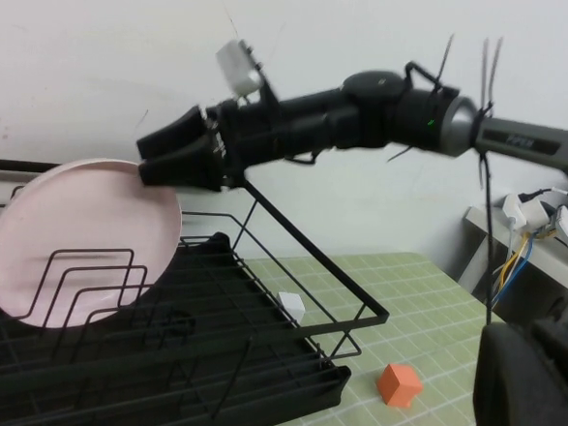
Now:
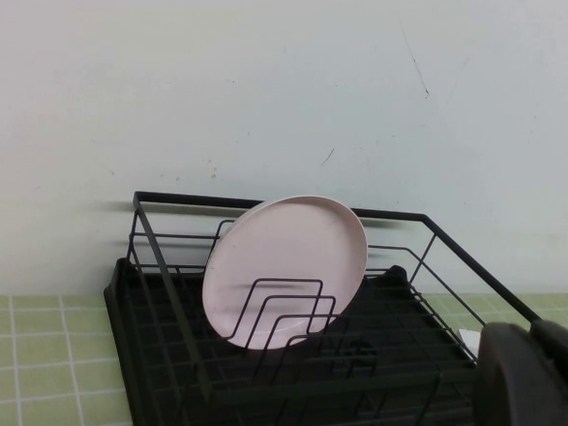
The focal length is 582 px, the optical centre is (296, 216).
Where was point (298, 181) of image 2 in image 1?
[107, 144]
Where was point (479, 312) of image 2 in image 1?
[298, 275]
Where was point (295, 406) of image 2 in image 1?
[100, 383]
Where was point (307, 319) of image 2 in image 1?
[118, 291]
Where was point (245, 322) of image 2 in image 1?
[42, 299]
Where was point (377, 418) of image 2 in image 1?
[190, 387]
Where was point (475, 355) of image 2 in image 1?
[294, 317]
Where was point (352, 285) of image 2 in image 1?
[166, 253]
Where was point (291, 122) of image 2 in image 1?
[96, 78]
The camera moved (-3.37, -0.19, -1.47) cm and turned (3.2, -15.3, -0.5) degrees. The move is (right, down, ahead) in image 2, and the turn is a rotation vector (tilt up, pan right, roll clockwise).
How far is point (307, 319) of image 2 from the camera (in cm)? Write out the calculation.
In image 1: (118, 291)
Lens distortion: small
Corrected for the turn = (118, 291) rotated by (-3.2, 15.3, 0.5) degrees = (277, 320)
Parallax in x = 277 - 307 = -30 px
Pixels from centre = 277 - 296 = -19 px
Depth = (focal length × move right - pixels from centre × move ahead) / parallax = (582 × (-3.37) - (-19) × (-1.47)) / (-30) = (-1961.34 - 27.93) / (-30) = -1989.27 / (-30) = 66.3 cm
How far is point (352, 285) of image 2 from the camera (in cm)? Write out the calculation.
In image 1: (166, 253)
Lens distortion: small
Corrected for the turn = (166, 253) rotated by (-3.2, 15.3, 0.5) degrees = (323, 284)
Parallax in x = 323 - 352 = -29 px
Pixels from centre = 323 - 296 = 27 px
Depth = (focal length × move right - pixels from centre × move ahead) / parallax = (582 × (-3.37) - 27 × (-1.47)) / (-29) = (-1961.34 - (-39.69)) / (-29) = -1921.65 / (-29) = 66.3 cm
